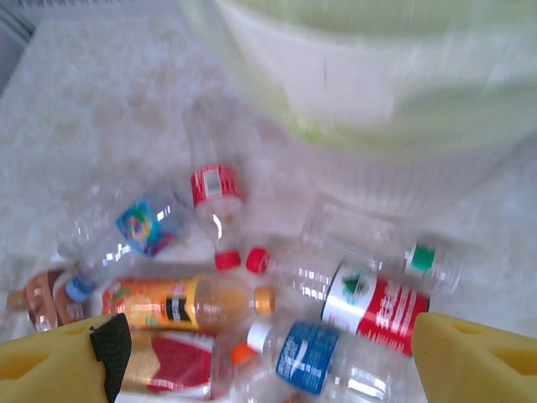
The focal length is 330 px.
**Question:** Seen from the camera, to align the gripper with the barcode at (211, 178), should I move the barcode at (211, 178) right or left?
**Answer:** right

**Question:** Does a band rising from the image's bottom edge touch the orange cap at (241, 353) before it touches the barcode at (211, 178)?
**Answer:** yes

